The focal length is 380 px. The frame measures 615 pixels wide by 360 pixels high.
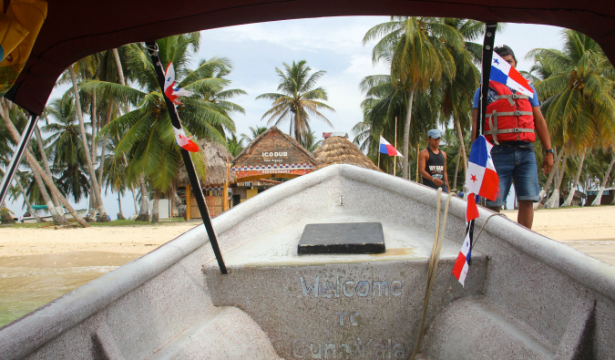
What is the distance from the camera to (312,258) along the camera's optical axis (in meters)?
1.92

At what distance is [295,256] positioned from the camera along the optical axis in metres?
2.00

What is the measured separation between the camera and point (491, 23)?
128cm

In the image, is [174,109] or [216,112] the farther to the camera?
[216,112]

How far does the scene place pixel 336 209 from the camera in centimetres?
301

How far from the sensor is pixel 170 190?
18938 millimetres

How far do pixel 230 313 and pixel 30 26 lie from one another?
1.36 m

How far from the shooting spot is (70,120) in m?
31.2

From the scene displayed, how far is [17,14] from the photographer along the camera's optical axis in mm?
1094

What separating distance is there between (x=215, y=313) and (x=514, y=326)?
1.28m

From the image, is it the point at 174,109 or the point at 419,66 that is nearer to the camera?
the point at 174,109

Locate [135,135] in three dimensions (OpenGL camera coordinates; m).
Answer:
(-6.96, 1.80, -15.52)

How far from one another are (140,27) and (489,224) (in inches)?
66.5

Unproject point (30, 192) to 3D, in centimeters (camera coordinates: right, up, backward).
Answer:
(-2579, -119, -3575)

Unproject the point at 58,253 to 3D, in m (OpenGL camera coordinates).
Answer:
(-5.13, -1.52, -7.91)

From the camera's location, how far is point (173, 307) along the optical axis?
1.66 meters

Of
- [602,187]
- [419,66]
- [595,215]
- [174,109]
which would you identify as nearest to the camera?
[174,109]

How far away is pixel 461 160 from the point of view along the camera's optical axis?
35531 millimetres

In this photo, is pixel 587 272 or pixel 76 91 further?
pixel 76 91

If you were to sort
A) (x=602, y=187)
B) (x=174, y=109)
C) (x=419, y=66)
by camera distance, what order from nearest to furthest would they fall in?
1. (x=174, y=109)
2. (x=419, y=66)
3. (x=602, y=187)

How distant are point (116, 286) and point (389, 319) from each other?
1.18m

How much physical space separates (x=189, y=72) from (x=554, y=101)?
19417mm

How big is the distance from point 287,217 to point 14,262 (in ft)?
22.7
